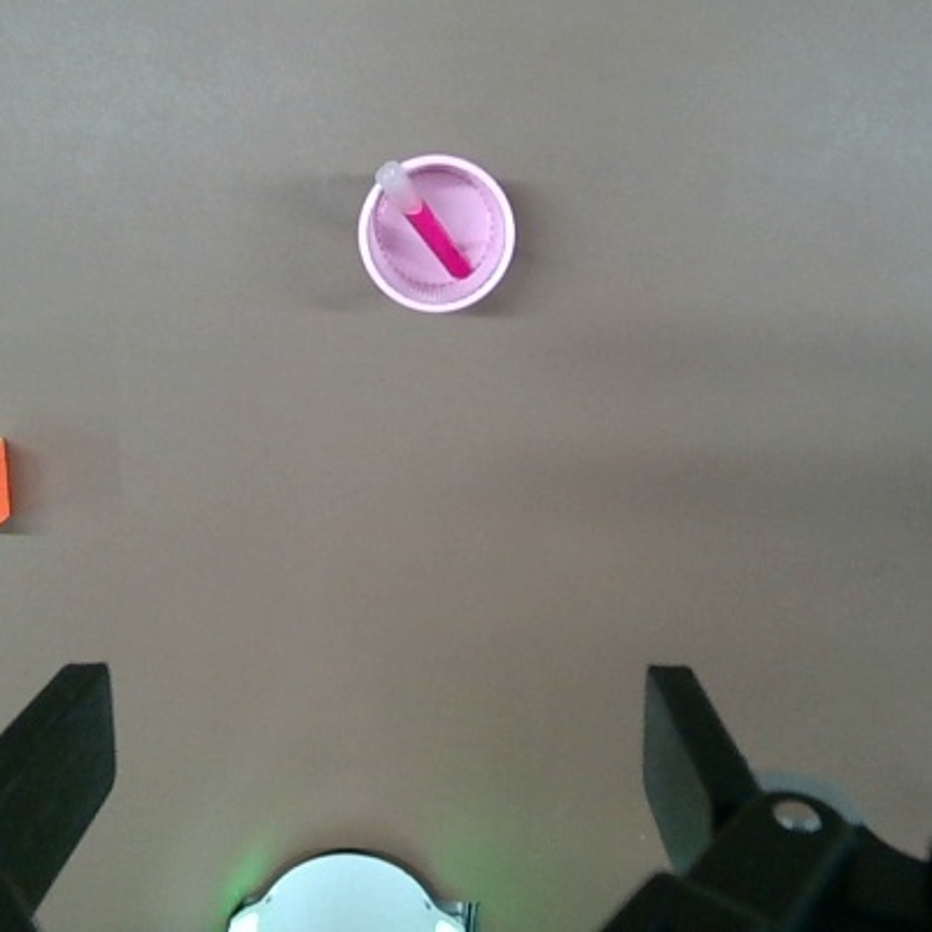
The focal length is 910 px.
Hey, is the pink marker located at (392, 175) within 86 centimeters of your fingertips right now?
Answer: yep
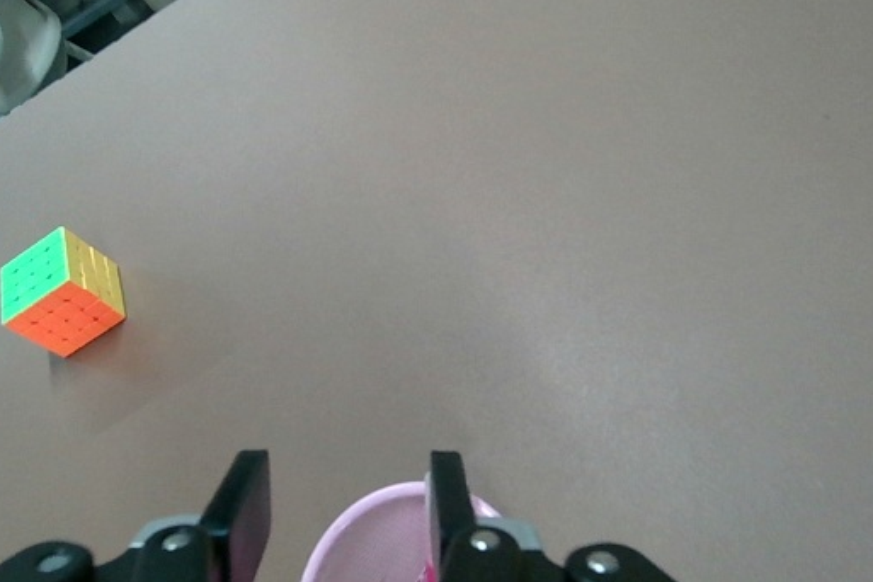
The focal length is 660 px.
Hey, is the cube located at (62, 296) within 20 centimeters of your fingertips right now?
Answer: nope
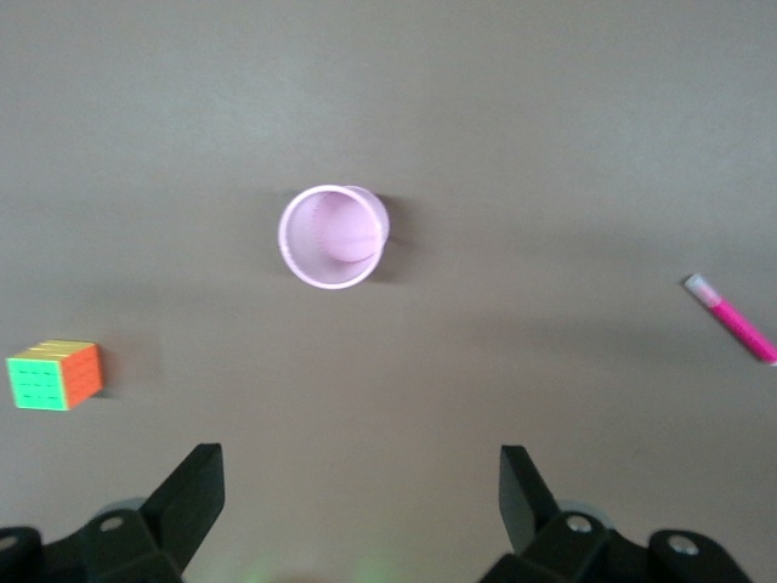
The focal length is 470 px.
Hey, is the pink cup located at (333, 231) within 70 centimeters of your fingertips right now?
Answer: yep
